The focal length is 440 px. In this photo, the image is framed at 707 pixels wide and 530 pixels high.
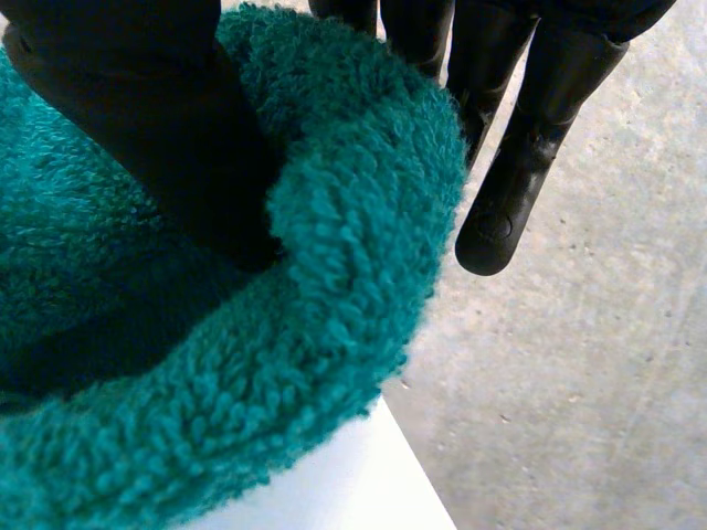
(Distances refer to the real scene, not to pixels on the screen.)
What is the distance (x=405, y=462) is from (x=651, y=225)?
557 mm

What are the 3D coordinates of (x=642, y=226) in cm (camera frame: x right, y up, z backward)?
(39.7, 4.7, -58.5)

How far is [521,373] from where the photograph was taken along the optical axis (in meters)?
0.597

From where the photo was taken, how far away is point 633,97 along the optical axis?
53.6 cm

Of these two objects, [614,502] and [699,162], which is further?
[614,502]

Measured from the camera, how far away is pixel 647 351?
2.096ft

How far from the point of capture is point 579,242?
1.865 ft

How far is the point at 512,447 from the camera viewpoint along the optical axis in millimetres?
623

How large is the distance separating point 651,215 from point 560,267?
0.488ft

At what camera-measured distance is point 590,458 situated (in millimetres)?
664

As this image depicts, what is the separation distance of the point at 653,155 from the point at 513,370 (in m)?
0.337

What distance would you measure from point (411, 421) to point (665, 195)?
1.498 feet

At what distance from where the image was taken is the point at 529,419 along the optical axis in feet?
2.030

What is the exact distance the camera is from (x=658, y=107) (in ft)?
1.796

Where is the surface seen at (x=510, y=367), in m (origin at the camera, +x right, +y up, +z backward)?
(0.219, -0.144, -0.590)

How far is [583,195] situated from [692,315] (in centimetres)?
28.2

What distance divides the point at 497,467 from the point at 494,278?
0.288 metres

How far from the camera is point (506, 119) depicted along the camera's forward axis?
1.654ft

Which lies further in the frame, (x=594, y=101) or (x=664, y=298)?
(x=664, y=298)

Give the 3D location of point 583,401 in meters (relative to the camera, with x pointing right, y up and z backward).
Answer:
(0.344, -0.206, -0.634)
